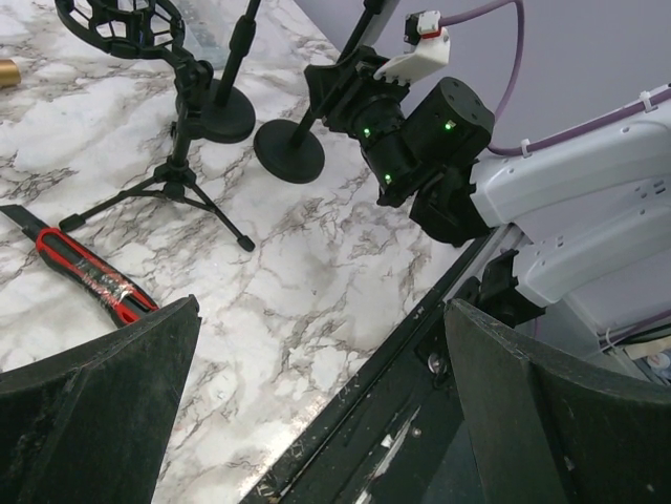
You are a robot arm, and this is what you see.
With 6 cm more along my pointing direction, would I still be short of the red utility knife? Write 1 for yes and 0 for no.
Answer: 1
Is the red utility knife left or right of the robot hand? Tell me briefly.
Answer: From what I can see, left.
